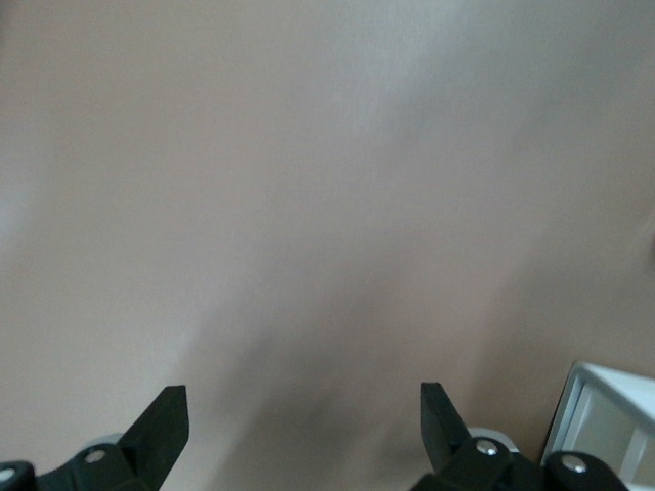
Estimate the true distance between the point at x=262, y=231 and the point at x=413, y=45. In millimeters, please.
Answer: 210 millimeters
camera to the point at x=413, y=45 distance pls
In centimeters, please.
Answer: 33.4 centimeters
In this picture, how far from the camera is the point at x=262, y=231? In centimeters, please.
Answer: 37.2 centimeters
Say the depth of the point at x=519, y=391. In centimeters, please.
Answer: 38.6 centimeters
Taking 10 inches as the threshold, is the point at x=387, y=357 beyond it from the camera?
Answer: yes
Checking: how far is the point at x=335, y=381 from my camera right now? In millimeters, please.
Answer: 394 millimeters
